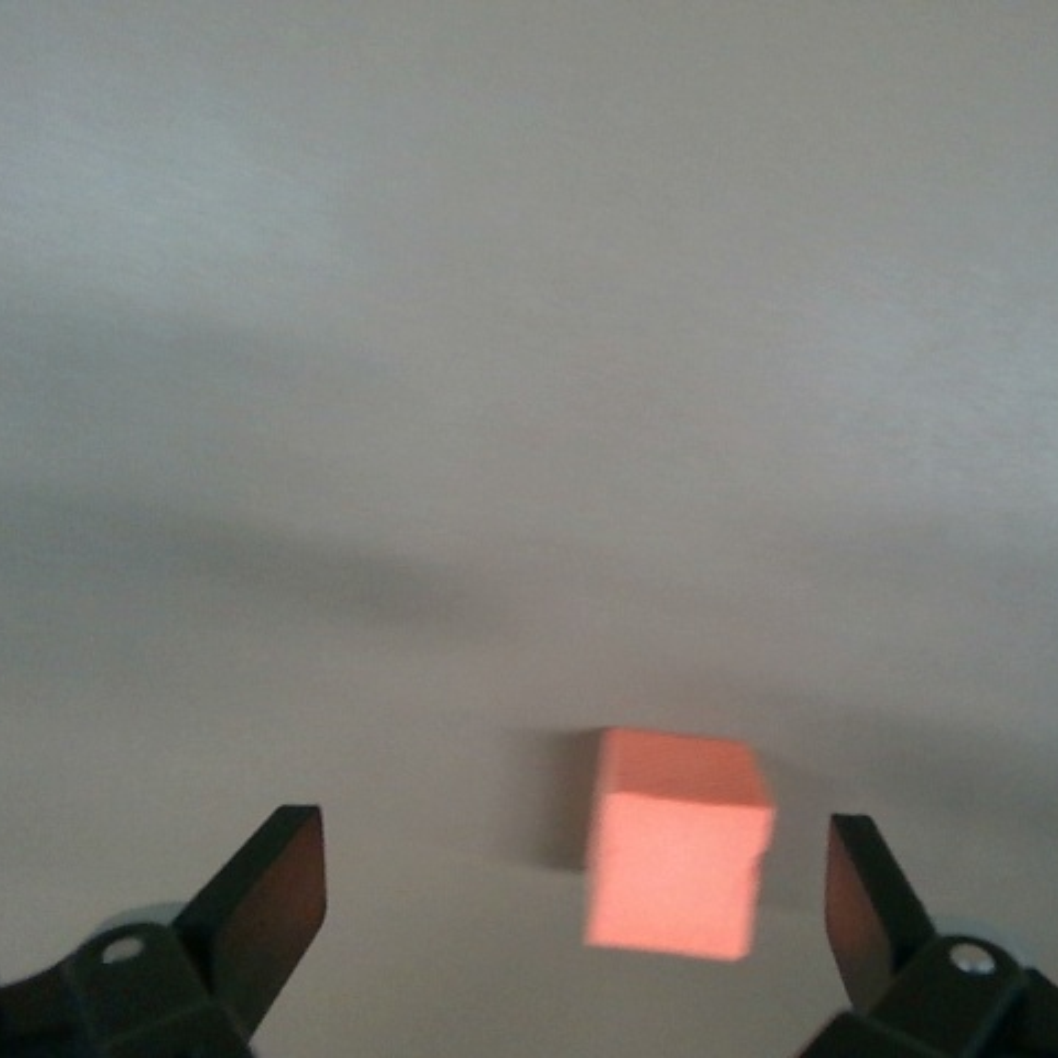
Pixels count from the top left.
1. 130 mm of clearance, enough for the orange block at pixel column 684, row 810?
Yes.
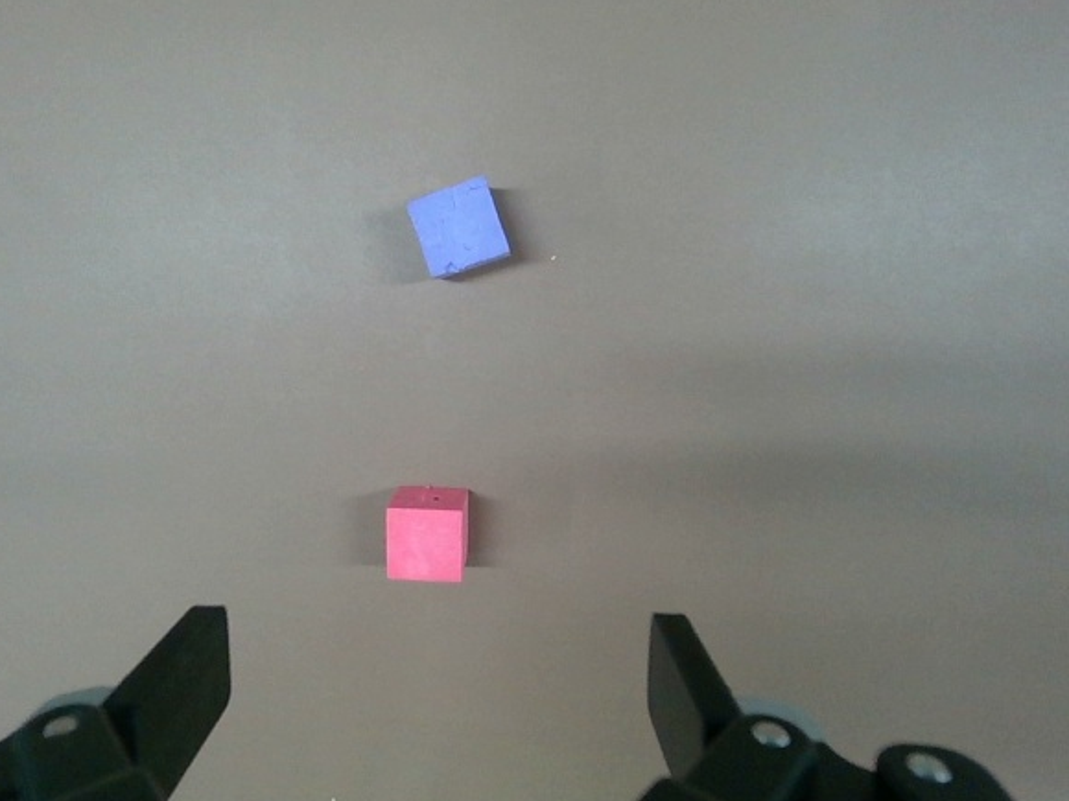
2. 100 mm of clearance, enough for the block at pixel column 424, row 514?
Yes.
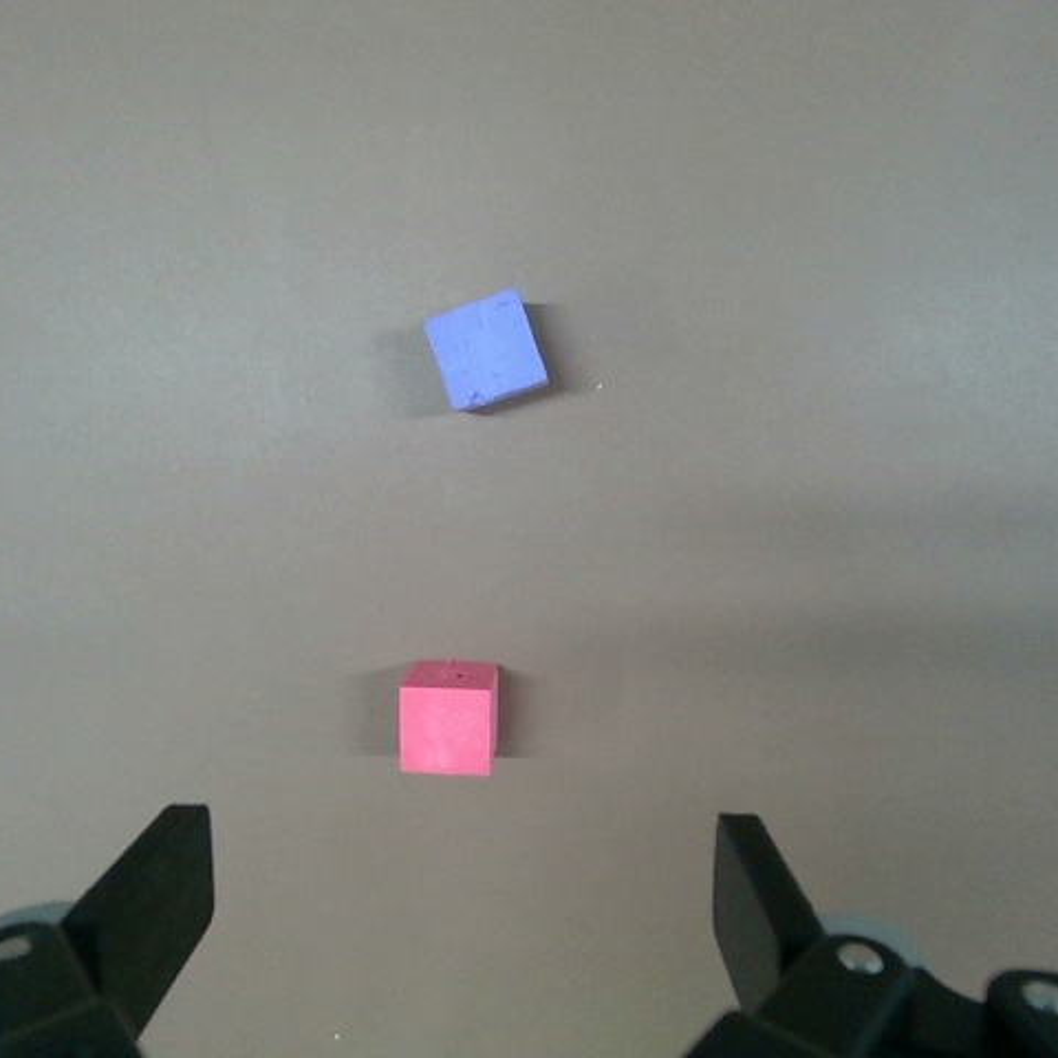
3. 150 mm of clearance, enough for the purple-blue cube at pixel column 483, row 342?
Yes.
